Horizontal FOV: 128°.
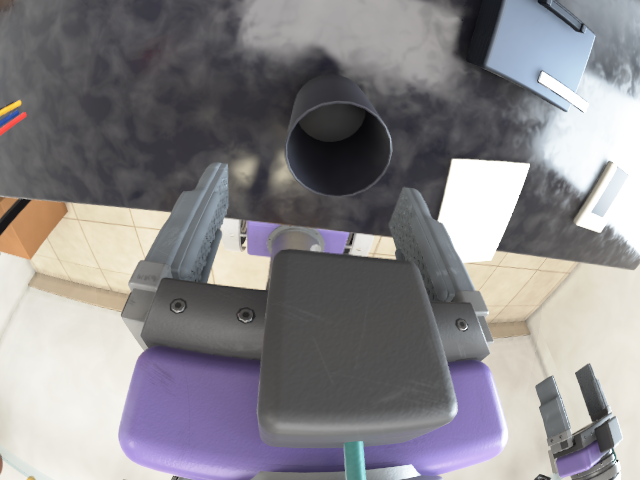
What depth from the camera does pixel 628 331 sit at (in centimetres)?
109.5

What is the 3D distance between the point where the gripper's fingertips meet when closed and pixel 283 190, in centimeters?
25.7

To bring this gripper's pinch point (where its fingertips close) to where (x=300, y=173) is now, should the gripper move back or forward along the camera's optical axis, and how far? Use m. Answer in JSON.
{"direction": "forward", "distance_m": 0.101}

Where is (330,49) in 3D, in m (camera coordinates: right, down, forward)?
(0.012, -0.215, 0.275)

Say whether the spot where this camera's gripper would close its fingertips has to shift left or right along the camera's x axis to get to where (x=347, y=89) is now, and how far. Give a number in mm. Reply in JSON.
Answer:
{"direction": "right", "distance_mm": 28}

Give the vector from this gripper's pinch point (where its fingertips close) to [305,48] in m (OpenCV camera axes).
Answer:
(-0.013, -0.191, 0.118)

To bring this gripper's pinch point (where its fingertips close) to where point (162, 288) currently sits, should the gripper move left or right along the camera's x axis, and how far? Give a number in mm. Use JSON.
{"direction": "left", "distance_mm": 39}

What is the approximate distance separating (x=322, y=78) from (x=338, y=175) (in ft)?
0.370

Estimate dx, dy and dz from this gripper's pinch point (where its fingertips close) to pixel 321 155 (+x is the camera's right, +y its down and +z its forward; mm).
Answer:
(5, -71, 161)

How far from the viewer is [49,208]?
1089mm

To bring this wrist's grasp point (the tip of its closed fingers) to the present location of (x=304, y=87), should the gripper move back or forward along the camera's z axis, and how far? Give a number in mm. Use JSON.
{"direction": "forward", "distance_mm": 134}

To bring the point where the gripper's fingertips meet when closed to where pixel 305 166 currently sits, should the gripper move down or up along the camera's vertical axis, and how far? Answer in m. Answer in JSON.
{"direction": "up", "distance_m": 0.048}

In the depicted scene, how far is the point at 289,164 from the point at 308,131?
0.422 feet

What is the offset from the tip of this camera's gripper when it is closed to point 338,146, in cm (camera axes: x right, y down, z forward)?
(2.6, -9.0, 18.2)

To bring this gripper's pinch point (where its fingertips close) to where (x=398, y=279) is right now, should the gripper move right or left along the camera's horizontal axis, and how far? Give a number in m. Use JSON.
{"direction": "right", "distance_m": 0.019}

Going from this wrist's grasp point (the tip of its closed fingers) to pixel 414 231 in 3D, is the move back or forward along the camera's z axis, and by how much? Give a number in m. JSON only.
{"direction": "back", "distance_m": 0.028}

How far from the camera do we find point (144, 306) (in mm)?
73

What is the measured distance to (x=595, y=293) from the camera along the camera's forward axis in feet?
4.840

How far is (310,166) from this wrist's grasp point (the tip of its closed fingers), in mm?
138

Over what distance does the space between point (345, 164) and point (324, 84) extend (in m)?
0.088
